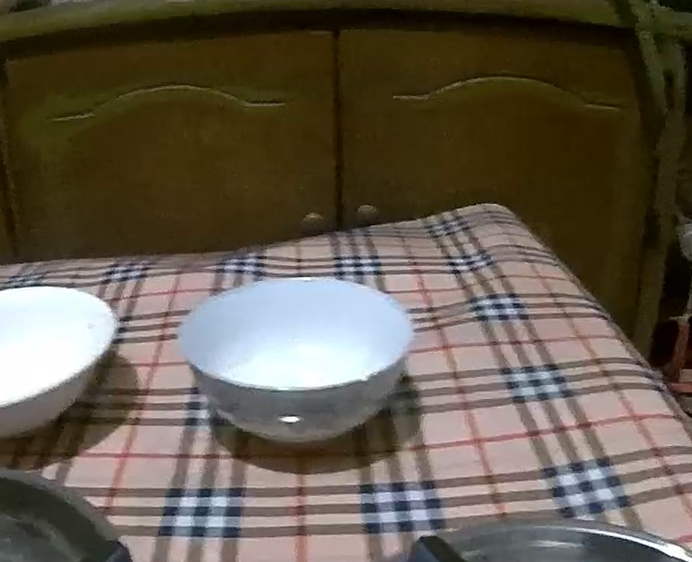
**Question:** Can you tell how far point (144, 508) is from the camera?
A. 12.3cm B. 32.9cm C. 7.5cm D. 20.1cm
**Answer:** B

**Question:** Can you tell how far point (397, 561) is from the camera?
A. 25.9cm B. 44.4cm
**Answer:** A

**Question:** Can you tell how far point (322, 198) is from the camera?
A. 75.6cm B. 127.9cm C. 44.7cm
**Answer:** A

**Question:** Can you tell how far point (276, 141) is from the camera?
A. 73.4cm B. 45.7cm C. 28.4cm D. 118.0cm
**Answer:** A

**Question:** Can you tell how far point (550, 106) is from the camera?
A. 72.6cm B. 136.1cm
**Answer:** A

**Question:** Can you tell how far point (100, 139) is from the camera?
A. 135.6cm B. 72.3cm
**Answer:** B

